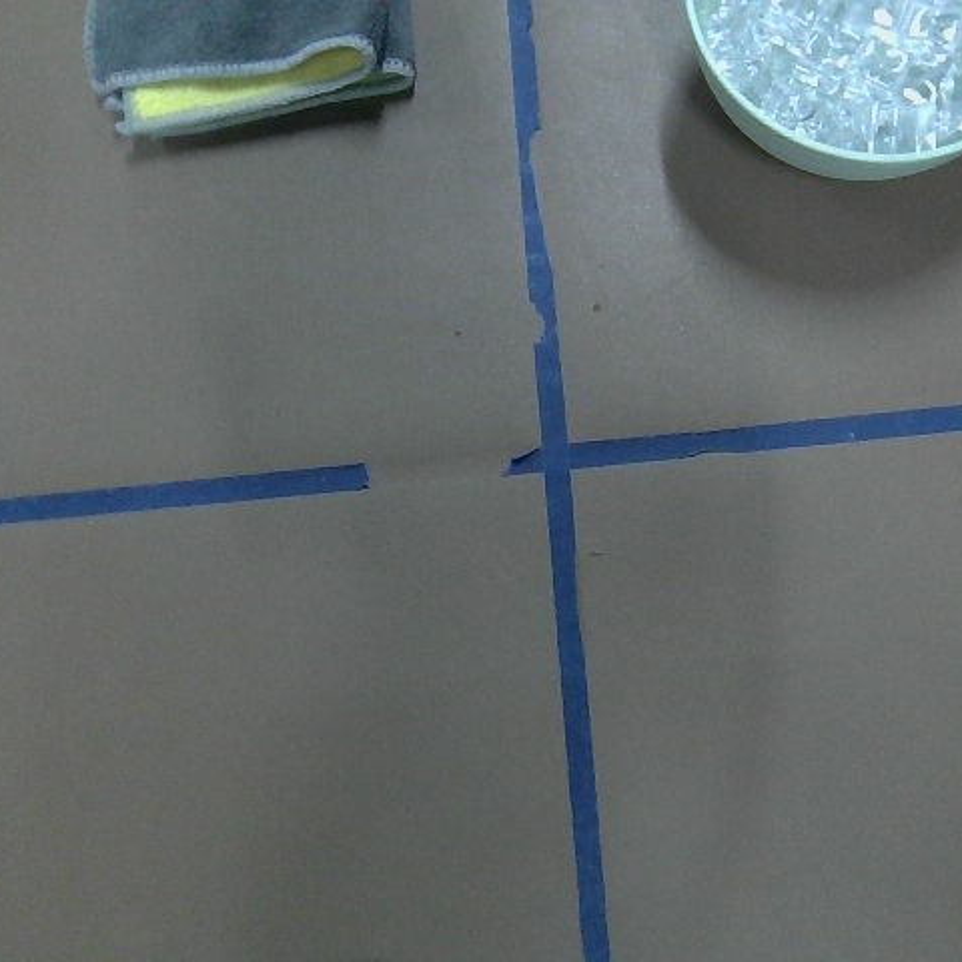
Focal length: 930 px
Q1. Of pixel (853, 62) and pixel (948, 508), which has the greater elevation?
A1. pixel (853, 62)

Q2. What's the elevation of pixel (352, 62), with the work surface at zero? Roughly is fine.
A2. 2 centimeters

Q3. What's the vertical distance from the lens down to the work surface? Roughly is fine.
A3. 35 centimeters

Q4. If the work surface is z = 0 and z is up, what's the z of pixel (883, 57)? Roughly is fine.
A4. 3 centimeters

